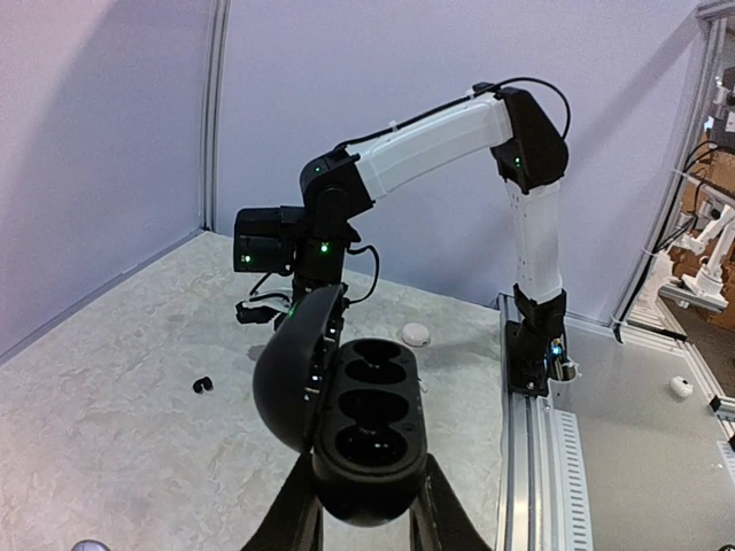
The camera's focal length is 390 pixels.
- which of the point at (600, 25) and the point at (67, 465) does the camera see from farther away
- The point at (600, 25) is more distant.
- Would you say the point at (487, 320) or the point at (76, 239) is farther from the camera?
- The point at (487, 320), it's more distant.
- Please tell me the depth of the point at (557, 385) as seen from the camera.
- Roughly 23.0 inches from the viewpoint.
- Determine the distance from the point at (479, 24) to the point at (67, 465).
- approx 36.6 inches
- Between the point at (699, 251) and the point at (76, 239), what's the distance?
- It comes to 65.6 inches.
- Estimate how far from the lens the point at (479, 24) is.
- The camera is 24.2 inches from the point at (479, 24).
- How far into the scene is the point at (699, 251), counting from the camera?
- Approximately 37.9 inches.
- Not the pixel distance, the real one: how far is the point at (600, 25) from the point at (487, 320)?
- roughly 24.6 inches
